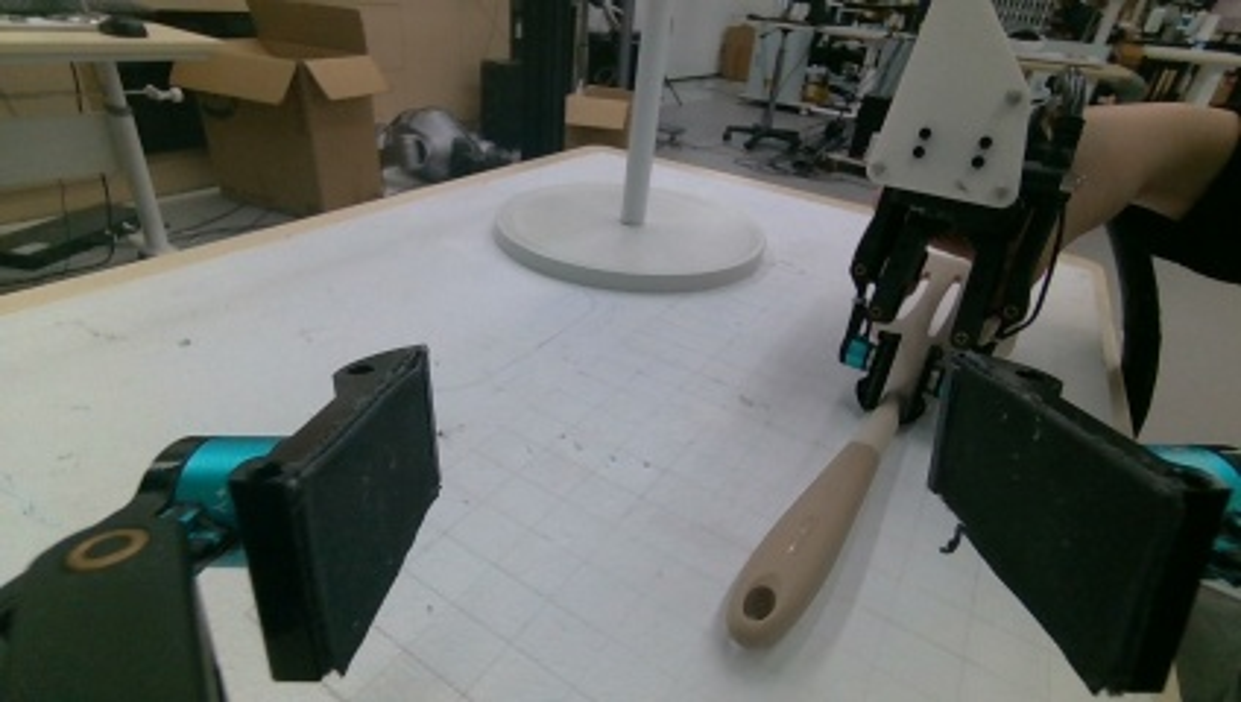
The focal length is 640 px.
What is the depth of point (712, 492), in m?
0.257
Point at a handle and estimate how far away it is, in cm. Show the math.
Pixel: (782, 577)
Edge pixels: (791, 506), (845, 541)
Size in pixels = √((845 − 791)² + (541 − 506)²) = 64 px
Real size ≈ 2.1 cm
Distance = focal length × real size / size in pixels = 640 × 2.1 / 64 = 21.0 cm
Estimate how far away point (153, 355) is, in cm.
30.7
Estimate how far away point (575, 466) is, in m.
0.264
